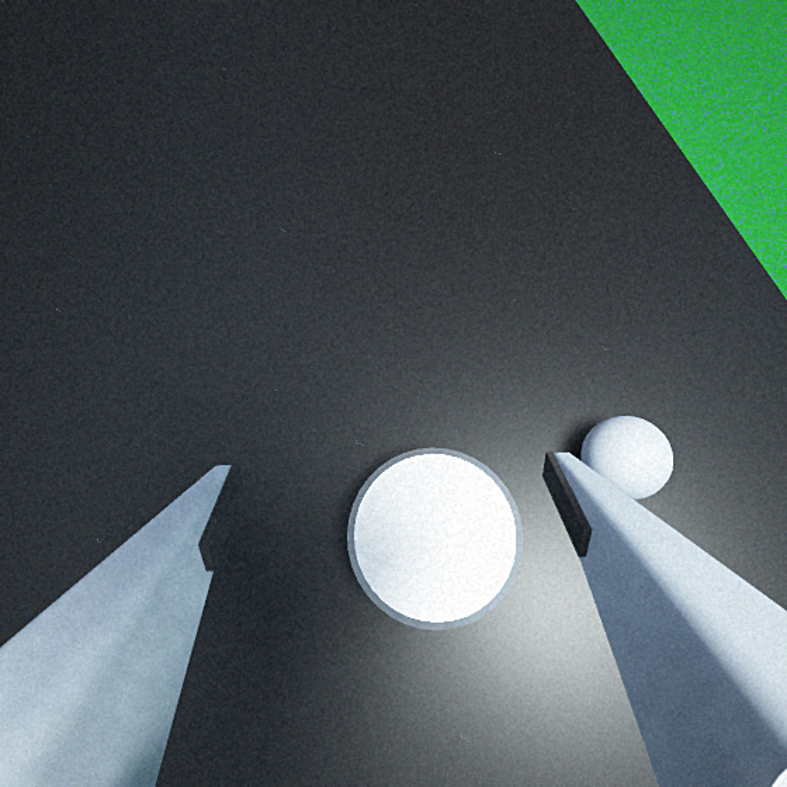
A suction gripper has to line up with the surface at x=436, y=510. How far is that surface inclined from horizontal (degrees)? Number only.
0
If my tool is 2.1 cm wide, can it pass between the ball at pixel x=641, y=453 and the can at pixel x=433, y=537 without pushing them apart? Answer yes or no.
yes
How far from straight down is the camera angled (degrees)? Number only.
18
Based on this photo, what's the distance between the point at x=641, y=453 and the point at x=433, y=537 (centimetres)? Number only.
10.6
